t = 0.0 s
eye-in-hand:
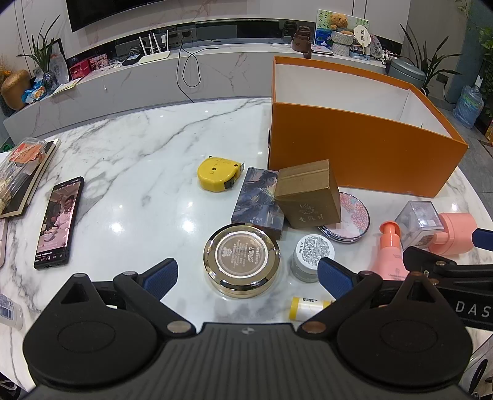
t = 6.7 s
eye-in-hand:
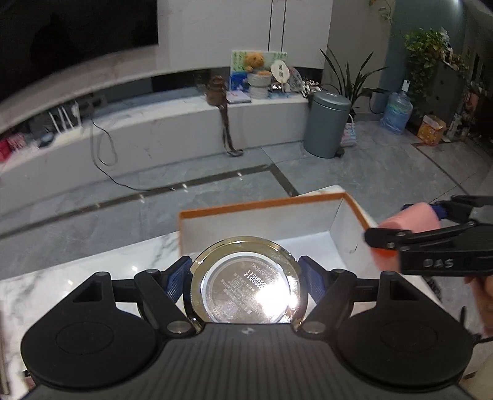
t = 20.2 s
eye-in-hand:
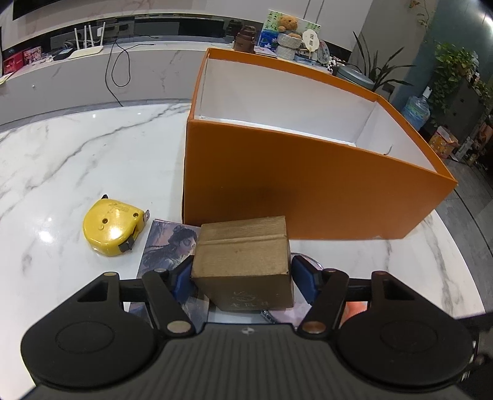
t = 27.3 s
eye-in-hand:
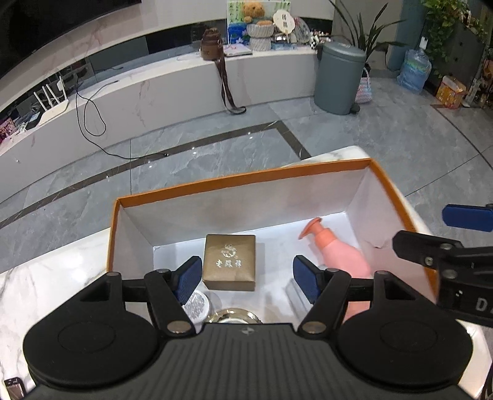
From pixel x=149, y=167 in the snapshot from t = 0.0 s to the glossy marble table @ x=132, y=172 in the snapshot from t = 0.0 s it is 29 mm.
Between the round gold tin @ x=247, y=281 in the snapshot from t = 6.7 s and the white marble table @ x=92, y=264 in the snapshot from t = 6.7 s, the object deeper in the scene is the white marble table.
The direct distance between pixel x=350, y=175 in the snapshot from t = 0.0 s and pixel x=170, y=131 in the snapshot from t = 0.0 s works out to 319 mm.
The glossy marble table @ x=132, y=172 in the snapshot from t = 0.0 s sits 332 mm from the camera.
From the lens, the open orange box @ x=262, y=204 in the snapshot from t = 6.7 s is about 370 mm away.
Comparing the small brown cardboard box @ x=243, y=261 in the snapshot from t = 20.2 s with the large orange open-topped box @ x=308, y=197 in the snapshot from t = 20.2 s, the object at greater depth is the large orange open-topped box.
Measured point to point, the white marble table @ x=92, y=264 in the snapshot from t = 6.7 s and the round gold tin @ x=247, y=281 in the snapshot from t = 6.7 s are 408 mm apart.
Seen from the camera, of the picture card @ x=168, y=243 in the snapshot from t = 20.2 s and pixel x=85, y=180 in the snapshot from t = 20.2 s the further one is pixel x=85, y=180 in the snapshot from t = 20.2 s.
